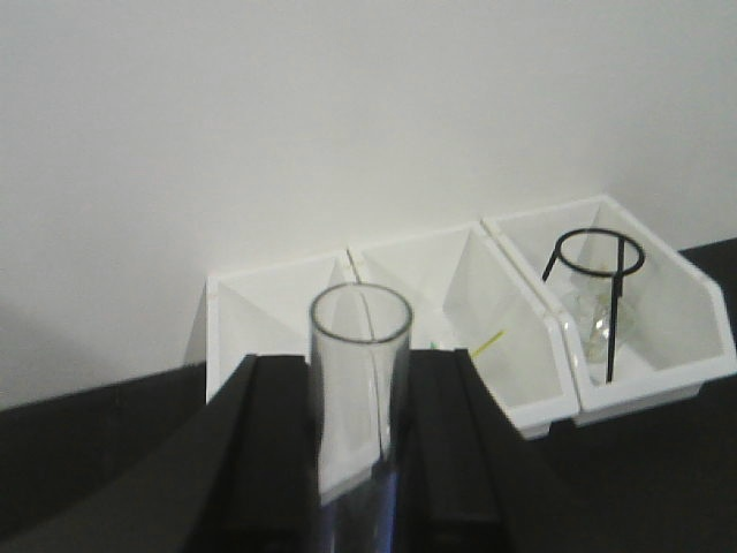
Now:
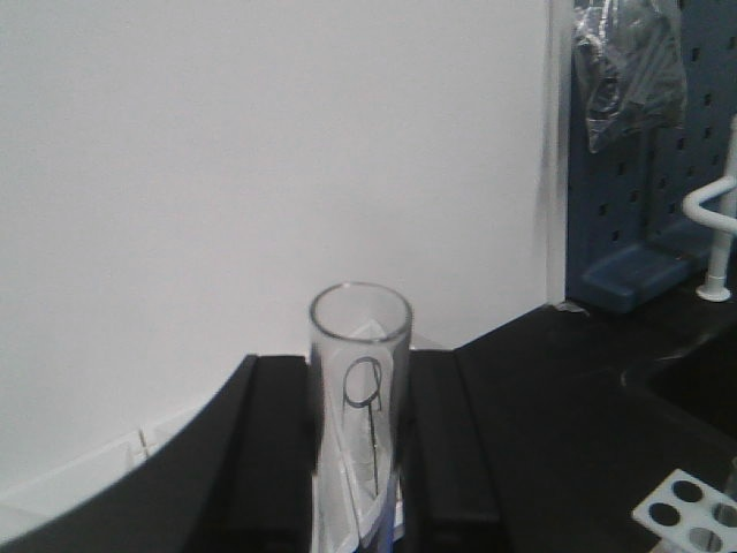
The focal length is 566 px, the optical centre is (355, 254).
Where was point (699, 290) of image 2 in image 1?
out of view
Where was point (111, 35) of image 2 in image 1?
out of view
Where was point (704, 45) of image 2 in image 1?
out of view
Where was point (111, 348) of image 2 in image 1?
[328, 167]
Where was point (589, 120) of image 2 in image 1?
out of view
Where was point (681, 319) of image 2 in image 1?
out of view
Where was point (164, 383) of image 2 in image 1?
[367, 216]
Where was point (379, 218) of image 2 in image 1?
[632, 80]
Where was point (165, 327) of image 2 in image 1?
[381, 158]
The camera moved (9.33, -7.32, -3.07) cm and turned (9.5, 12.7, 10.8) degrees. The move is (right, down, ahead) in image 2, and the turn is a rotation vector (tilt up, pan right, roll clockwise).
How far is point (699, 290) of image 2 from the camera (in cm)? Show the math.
In image 1: out of view, so can't triangulate
Depth by eye ≈ 90.0 cm
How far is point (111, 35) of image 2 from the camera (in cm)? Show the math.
In image 1: out of view, so can't triangulate
Depth by eye ≈ 50.2 cm
